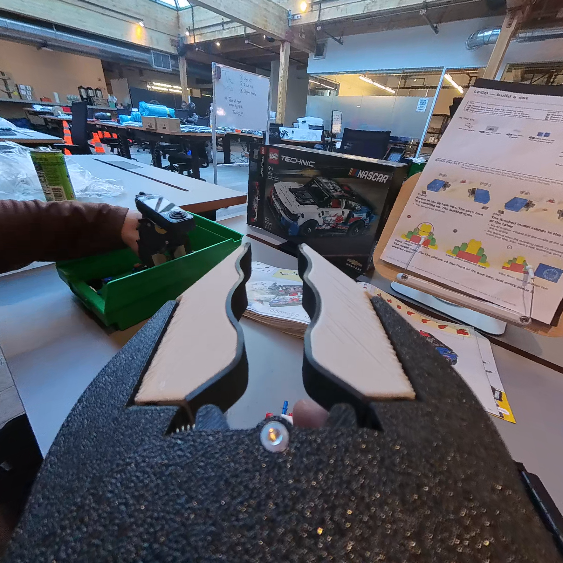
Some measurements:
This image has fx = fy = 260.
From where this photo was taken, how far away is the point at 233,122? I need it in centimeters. approximately 307.0 centimeters
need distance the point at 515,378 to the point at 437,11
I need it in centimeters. approximately 733.5 centimeters
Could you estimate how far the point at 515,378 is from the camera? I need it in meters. approximately 0.421 meters
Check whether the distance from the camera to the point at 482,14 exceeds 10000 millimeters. no
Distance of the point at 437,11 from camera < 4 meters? no
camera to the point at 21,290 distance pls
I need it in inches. approximately 19.2 inches
